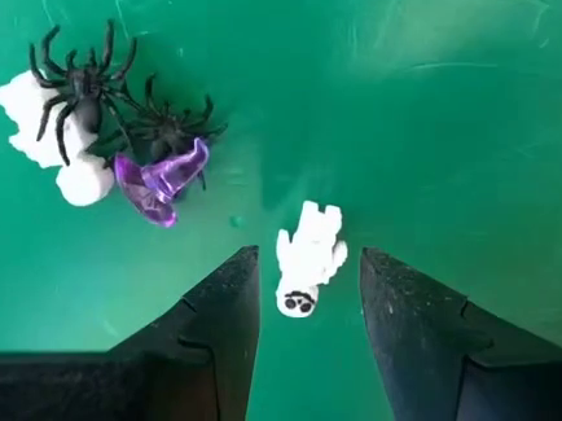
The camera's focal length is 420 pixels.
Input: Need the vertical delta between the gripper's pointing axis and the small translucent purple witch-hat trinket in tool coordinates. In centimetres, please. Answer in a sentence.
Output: In the gripper frame, the vertical correction needed to align with the small translucent purple witch-hat trinket is 2.0 centimeters up.
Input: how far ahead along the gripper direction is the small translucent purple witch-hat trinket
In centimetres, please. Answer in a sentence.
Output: The approach-axis offset between the TCP and the small translucent purple witch-hat trinket is 0.8 centimeters.
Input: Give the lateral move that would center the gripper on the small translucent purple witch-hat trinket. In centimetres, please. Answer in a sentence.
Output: The side offset from the fingertips to the small translucent purple witch-hat trinket works out to 4.2 centimeters left.
